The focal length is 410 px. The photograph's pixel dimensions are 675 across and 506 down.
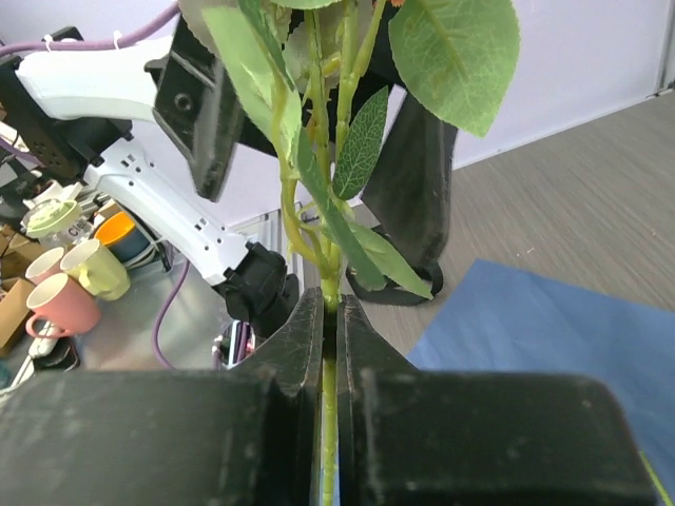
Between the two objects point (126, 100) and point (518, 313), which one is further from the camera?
point (518, 313)

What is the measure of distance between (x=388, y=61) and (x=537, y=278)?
42.8 cm

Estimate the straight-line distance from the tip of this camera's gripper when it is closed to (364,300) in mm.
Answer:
461

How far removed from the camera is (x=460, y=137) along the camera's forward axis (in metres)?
0.756

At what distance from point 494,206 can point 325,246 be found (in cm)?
58.9

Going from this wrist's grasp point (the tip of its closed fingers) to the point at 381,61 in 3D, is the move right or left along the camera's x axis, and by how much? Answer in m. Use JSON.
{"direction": "right", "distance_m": 0.021}

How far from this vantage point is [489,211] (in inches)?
25.33

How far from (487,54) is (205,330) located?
654mm

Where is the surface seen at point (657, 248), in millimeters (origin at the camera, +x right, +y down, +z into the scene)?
(388, -5, 497)

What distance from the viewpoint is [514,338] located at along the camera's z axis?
0.475 m

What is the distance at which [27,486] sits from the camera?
0.029 m

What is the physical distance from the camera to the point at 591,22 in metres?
0.667

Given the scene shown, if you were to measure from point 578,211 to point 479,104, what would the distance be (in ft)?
1.798

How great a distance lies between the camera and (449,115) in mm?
123

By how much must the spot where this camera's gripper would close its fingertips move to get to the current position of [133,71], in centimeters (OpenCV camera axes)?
(-15.8, -15.9, 17.0)

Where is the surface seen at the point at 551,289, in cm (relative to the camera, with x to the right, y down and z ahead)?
(25.9, 4.5, 50.2)

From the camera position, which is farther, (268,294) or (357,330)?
(268,294)

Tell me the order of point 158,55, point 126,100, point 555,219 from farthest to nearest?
point 555,219
point 126,100
point 158,55

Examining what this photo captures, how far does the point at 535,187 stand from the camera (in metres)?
0.646

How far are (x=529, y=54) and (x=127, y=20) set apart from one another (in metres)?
0.645

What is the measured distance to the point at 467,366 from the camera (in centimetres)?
47.1

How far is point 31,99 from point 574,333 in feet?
1.963

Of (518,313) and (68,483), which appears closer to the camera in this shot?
(68,483)

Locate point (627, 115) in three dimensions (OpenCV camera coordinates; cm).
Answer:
(48.7, -23.2, 69.0)

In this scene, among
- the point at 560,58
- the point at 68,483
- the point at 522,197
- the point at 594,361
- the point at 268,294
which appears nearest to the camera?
the point at 68,483

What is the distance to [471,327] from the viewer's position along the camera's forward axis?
0.504 m

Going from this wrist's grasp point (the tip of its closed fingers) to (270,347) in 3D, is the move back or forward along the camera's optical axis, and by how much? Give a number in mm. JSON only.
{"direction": "back", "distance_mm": 58}
